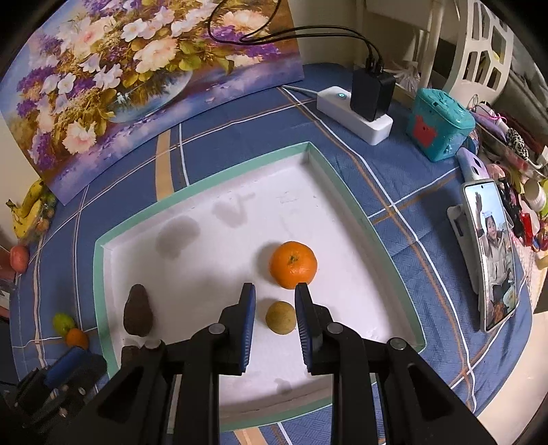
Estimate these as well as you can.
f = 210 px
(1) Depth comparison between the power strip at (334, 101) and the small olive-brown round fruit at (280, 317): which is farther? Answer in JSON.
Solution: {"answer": "power strip"}
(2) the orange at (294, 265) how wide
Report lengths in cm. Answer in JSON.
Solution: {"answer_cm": 3.6}
